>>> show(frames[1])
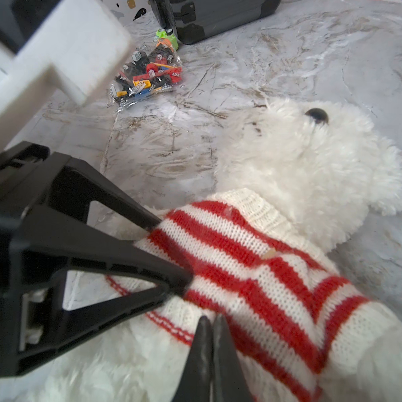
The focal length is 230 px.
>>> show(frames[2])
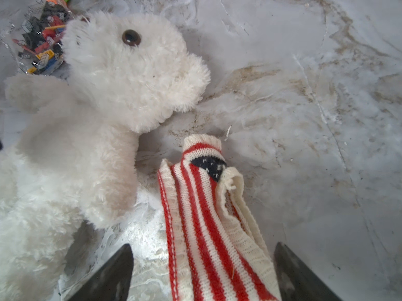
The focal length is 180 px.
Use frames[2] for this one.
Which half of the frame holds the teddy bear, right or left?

left

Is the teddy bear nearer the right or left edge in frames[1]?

right

